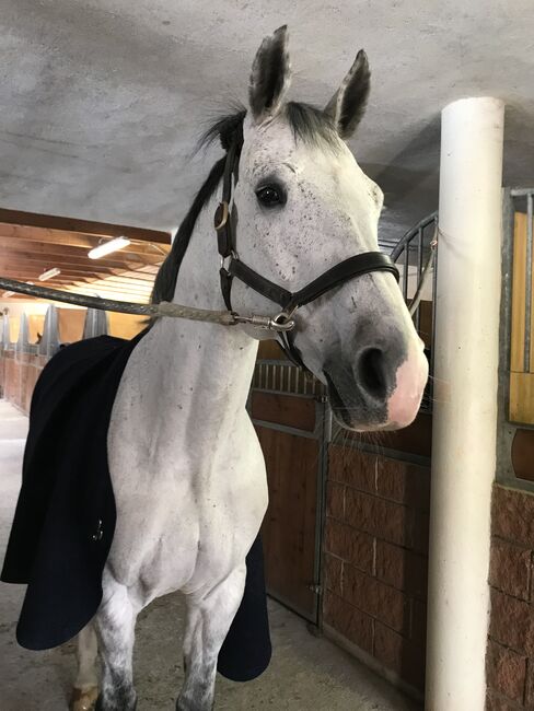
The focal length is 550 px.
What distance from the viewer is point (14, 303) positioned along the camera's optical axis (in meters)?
15.7

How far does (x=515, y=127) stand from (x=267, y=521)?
2.02 m

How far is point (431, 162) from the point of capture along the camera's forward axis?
219 centimetres

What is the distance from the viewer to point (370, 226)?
34.6 inches

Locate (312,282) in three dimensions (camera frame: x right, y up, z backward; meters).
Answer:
(0.07, 0.11, -0.83)

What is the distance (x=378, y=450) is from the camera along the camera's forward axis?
199 cm

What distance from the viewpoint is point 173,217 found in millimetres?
3242

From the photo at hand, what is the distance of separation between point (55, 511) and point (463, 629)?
1217 millimetres

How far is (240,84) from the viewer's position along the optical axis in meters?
1.68

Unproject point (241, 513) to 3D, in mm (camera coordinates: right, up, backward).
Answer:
(-58, -360, -1244)

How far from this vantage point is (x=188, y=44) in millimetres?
1438

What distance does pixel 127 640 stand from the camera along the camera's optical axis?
118 cm

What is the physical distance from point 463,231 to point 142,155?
137 centimetres

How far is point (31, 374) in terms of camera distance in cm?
872

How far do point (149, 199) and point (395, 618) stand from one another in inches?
90.2

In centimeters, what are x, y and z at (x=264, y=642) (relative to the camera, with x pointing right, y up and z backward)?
(-1, -76, -146)

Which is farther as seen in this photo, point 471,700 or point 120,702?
point 471,700

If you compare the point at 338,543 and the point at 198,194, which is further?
the point at 338,543

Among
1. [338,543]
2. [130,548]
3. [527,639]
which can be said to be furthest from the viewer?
[338,543]

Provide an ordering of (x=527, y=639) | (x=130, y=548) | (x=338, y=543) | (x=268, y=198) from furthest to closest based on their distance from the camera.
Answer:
(x=338, y=543) → (x=527, y=639) → (x=130, y=548) → (x=268, y=198)

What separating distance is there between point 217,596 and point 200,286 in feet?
2.38

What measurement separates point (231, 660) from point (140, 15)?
64.2 inches

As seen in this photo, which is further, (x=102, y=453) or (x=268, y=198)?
(x=102, y=453)
